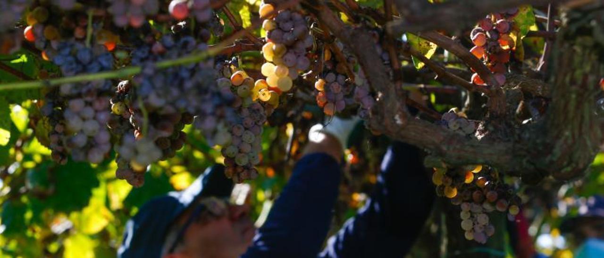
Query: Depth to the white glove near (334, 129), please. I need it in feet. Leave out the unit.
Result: 7.6
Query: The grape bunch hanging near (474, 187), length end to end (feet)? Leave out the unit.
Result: 0.5
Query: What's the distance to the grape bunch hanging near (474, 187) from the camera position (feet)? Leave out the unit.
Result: 5.2
